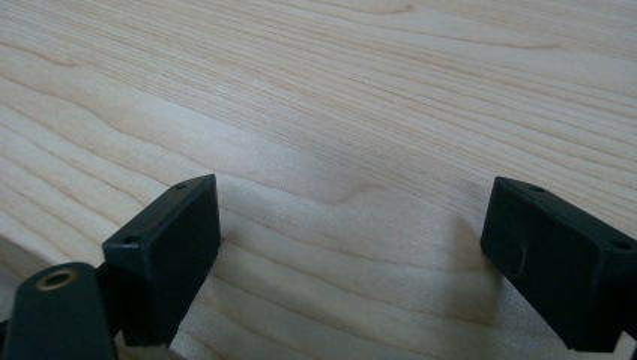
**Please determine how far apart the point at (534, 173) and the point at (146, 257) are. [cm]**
12.2 centimeters.

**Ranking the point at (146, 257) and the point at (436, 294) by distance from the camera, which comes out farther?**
The point at (436, 294).

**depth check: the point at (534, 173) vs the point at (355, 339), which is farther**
The point at (534, 173).

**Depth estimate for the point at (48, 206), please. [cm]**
10.5 centimeters.

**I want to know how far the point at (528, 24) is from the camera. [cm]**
14.4 centimeters.

